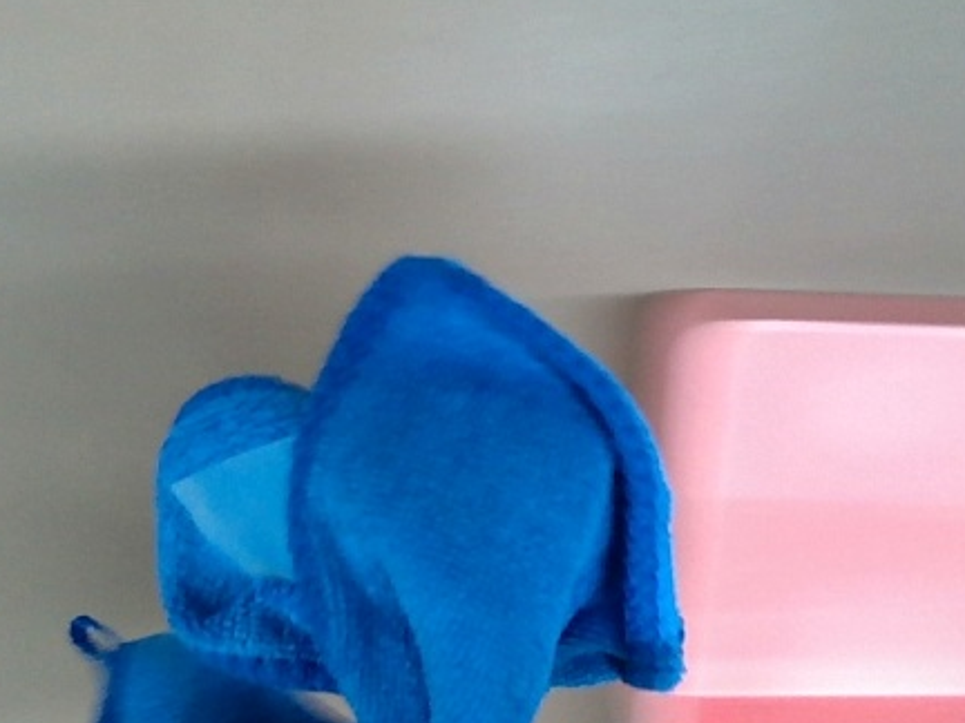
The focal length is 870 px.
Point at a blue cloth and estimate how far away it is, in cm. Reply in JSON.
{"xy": [425, 536], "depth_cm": 15.1}
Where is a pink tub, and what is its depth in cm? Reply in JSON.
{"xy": [950, 503], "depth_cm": 42.8}
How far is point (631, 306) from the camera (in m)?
0.390
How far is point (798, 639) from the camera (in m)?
0.452
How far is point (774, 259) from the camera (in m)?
0.385
